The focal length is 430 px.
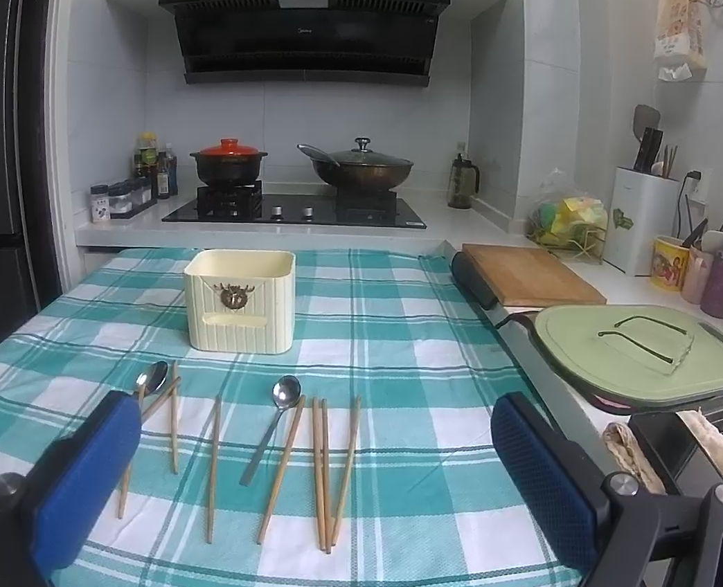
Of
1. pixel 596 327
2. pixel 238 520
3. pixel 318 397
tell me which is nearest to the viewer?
pixel 238 520

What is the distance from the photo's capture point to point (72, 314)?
66.0 cm

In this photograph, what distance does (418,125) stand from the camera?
1490 mm

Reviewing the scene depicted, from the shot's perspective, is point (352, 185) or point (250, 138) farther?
point (250, 138)

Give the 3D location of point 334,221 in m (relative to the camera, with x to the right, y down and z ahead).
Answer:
(-0.074, -0.199, 1.161)

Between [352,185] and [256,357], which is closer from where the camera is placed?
[256,357]

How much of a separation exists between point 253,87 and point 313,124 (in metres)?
0.267

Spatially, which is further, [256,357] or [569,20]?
[569,20]

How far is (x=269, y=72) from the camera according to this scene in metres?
1.321

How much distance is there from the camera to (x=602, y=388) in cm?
43.7

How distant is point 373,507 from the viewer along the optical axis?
0.373 m

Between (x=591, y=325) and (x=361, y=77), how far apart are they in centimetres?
116.7

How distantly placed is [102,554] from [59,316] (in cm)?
53.8

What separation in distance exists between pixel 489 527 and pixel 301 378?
32.0cm

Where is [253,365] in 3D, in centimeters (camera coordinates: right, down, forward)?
(-15.2, 10.5, 58.9)

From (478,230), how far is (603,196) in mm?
376

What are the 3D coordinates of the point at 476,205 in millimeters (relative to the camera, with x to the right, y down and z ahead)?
(406, -303, 1435)

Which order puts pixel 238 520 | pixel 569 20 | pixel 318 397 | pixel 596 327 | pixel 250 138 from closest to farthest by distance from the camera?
pixel 238 520, pixel 318 397, pixel 596 327, pixel 569 20, pixel 250 138

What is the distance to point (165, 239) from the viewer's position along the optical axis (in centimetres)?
101.4

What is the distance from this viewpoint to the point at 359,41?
1.223m

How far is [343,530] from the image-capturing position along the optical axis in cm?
34.3

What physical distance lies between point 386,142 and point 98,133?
1005mm

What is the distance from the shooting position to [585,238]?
950 mm
